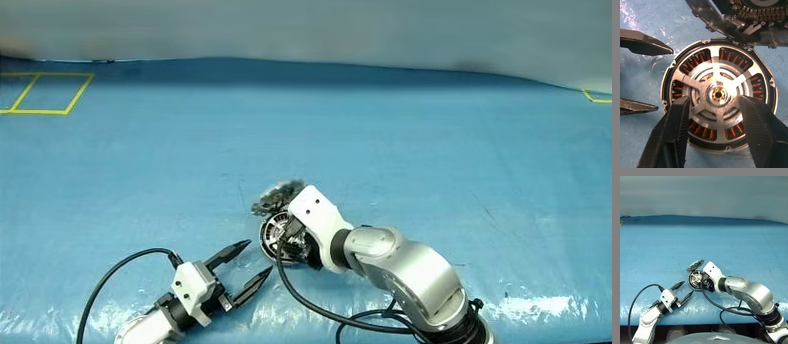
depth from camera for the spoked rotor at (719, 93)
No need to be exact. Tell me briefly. Depth: 5 in.
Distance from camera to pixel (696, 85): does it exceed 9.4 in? no
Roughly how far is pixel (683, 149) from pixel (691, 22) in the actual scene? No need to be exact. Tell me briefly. About 7 in apart.
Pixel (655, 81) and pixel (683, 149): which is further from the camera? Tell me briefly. Pixel (655, 81) is the more distant one.
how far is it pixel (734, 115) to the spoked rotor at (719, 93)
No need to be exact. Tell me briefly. Estimated: 1 in.
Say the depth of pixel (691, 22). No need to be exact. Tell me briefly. It's roughly 8 in from the lens.
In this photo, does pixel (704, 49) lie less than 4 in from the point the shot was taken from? no
